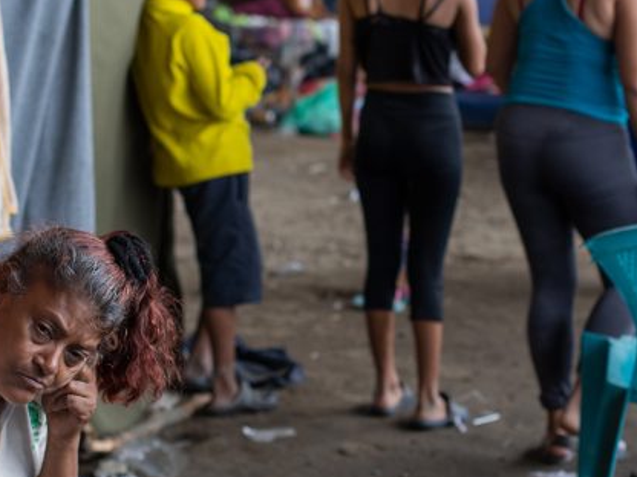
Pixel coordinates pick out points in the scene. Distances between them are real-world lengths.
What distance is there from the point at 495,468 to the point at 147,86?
1719 millimetres

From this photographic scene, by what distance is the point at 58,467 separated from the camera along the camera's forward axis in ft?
8.73

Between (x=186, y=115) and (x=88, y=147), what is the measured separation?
50 cm

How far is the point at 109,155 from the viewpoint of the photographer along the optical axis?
4880 mm

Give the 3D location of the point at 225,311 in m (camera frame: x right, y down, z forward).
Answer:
(-0.32, 0.25, 5.12)

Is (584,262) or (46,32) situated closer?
(46,32)

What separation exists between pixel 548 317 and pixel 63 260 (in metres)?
2.41

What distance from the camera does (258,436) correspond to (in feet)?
16.4

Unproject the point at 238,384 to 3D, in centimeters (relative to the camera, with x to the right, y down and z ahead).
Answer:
(-29, 52, 530)

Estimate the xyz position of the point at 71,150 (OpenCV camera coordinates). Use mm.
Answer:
(-762, -271, 4541)

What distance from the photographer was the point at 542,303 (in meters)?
4.50

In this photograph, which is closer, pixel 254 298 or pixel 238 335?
pixel 254 298

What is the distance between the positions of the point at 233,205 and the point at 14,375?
268cm

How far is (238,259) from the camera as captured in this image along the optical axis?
5.05 metres

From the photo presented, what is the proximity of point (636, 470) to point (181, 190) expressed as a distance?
1787 mm

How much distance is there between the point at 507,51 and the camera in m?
4.58

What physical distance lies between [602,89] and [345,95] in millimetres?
1083

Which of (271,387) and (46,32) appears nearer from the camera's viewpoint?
(46,32)

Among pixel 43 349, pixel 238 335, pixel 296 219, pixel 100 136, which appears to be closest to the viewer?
pixel 43 349

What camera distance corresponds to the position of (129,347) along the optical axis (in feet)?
8.43

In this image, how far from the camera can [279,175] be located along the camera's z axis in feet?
34.1

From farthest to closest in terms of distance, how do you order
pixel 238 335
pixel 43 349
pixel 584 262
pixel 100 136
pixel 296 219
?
1. pixel 296 219
2. pixel 584 262
3. pixel 238 335
4. pixel 100 136
5. pixel 43 349

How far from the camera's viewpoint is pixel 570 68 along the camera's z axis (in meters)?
4.28
